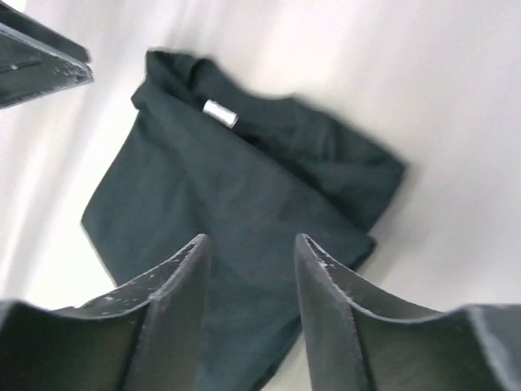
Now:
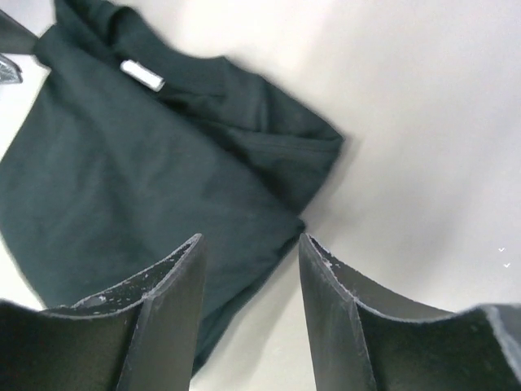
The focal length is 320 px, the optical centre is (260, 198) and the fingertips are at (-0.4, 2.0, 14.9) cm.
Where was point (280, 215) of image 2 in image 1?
[351, 234]
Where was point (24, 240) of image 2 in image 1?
[118, 258]
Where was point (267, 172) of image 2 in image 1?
[337, 196]
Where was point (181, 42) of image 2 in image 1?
[253, 86]
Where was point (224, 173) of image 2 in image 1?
[296, 197]
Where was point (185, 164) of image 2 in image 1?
[260, 190]
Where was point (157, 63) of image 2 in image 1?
[232, 102]
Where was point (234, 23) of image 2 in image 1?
[301, 69]
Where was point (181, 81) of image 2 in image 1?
[254, 117]
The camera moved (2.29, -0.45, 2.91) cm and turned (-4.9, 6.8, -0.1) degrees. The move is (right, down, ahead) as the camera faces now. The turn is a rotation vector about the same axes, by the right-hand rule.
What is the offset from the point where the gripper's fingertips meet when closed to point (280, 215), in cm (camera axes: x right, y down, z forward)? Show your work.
In image 1: (351, 234)
Lens distortion: small
With the camera's turn undone = (351, 234) rotated by (4.9, -6.8, 0.1) degrees = (311, 206)
Parallax in x = 311 - 280 = 31 px
Pixels from centre = 311 - 260 = 51 px
Depth = (focal length × move right - pixels from centre × move ahead) / parallax = (320 × 2.29 - 51 × 2.91) / 31 = (732.8 - 148.41) / 31 = 584.39 / 31 = 18.9 cm
Right of the camera = (x - centre x) × depth / focal length = (280 - 260) × 18.9 / 320 = 1.2 cm
Down from the camera = (y - centre y) × depth / focal length = (215 - 198) × 18.9 / 320 = 1.0 cm
Offset = (right, down, depth) - fingertips = (1.2, 1.0, 18.9) - (-0.4, 2.0, 14.9) = (1.6, -1.0, 4.0) cm
Is that point where the fingertips would close? no
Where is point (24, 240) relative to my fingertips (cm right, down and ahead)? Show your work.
In image 1: (118, 258)
Lens distortion: small
With the camera's turn undone = (118, 258) rotated by (4.9, -6.8, 0.1) degrees = (72, 233)
Parallax in x = 72 - 24 = 48 px
Pixels from centre = 72 - 260 = -188 px
Depth = (focal length × move right - pixels from centre × move ahead) / parallax = (320 × 2.29 - (-188) × 2.91) / 48 = (732.8 - (-547.08)) / 48 = 1279.88 / 48 = 26.7 cm
Right of the camera ≈ -20.0 cm
Down from the camera ≈ 3.6 cm
Offset = (right, down, depth) - fingertips = (-20.0, 3.6, 26.7) - (-0.4, 2.0, 14.9) = (-19.6, 1.6, 11.8) cm
Is that point where the fingertips would close? no
